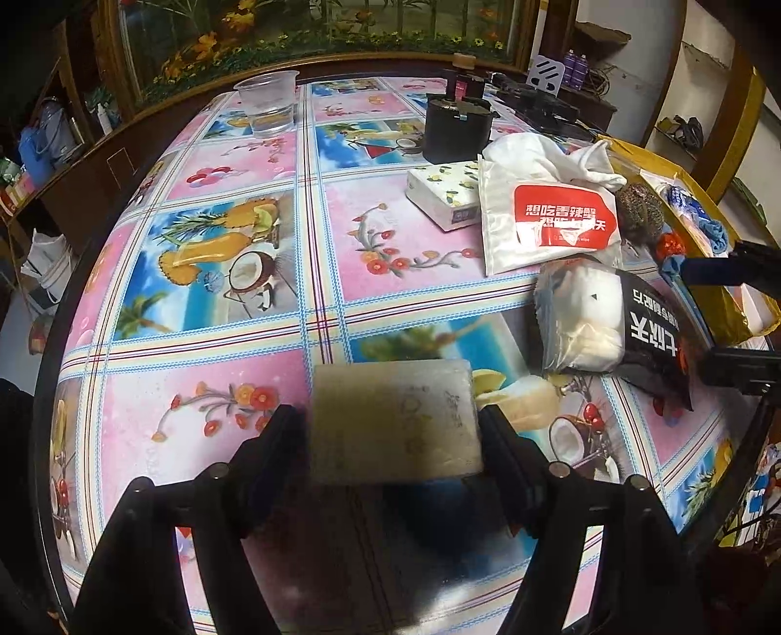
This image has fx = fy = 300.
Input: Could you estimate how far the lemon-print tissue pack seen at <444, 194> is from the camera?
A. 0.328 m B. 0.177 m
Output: B.
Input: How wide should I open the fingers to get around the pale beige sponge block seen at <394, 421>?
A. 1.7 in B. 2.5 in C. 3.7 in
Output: B.
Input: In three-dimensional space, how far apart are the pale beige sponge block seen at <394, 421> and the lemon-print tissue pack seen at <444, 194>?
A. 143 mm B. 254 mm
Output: A.
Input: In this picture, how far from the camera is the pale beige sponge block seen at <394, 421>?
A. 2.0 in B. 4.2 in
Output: B.
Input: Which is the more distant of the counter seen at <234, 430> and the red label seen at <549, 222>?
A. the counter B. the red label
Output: B.
